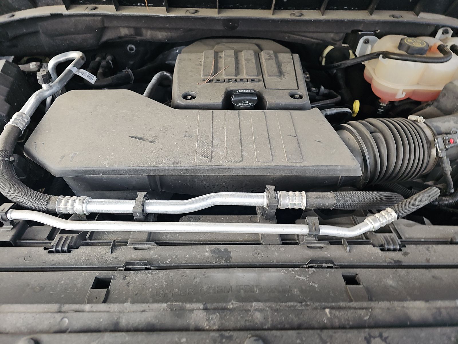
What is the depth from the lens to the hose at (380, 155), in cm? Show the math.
Edges: (339, 136), (433, 136)
Physical size across the view ≈ 18.1 cm
Apparent size = 433 − 339 = 94 px
Focal length ≈ 300 px
Distance from the camera = focal length × physical size / apparent size = 300 × 18.1 / 94 = 57.8 cm
